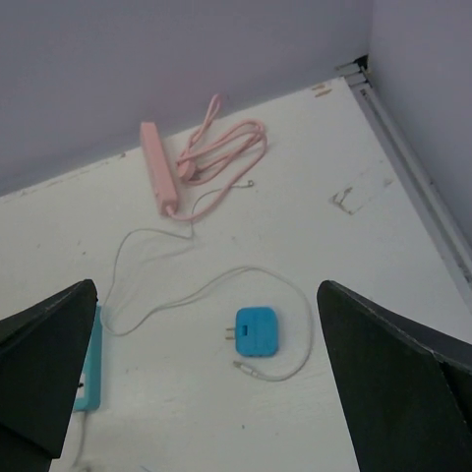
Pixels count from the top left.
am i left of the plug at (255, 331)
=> yes
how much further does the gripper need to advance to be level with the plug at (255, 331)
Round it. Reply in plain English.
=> For the fingertips to be even with the plug at (255, 331), the arm must advance 16 centimetres.
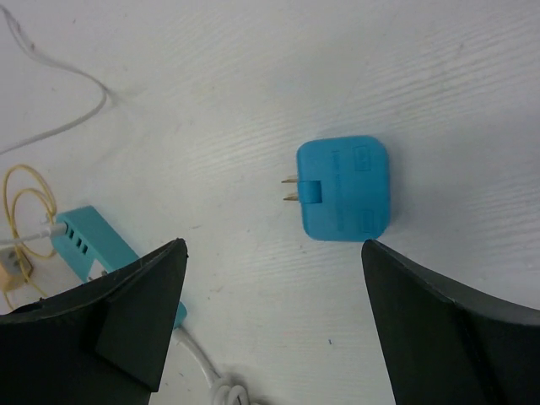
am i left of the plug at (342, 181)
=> yes
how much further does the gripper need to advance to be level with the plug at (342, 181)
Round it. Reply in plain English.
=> For the fingertips to be even with the plug at (342, 181), the arm must advance 6 centimetres.
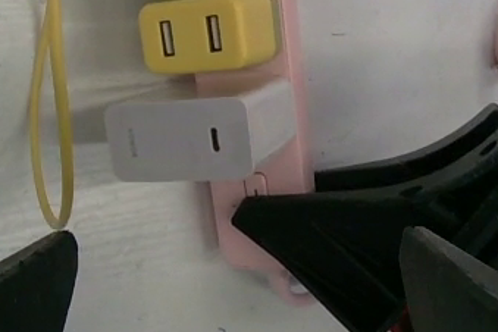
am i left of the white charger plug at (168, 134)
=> no
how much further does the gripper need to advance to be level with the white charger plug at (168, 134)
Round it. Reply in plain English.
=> For the fingertips to be even with the white charger plug at (168, 134), the arm must advance 5 centimetres.
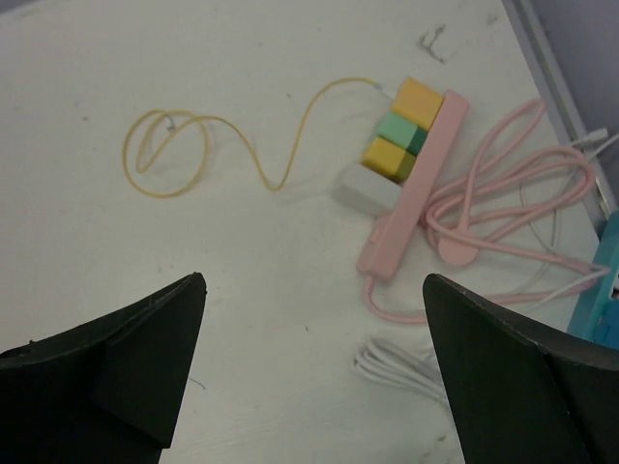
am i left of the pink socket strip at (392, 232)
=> yes
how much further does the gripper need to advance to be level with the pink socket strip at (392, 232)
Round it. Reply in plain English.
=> For the fingertips to be even with the pink socket strip at (392, 232), the arm must advance 15 centimetres.
